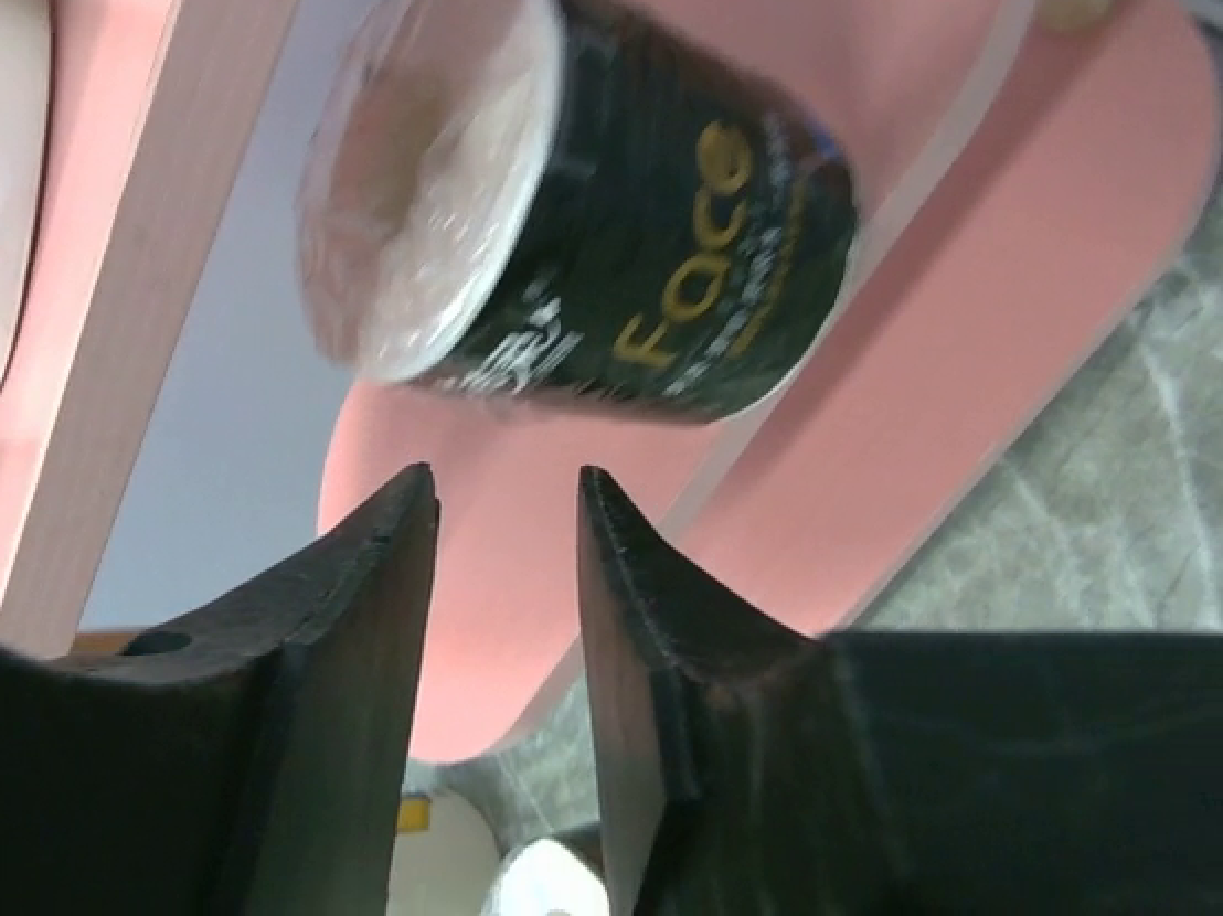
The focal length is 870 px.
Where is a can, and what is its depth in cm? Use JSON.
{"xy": [564, 210], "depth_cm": 16.1}
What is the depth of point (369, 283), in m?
0.19
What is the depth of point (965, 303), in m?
0.36
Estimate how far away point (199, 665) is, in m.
0.07
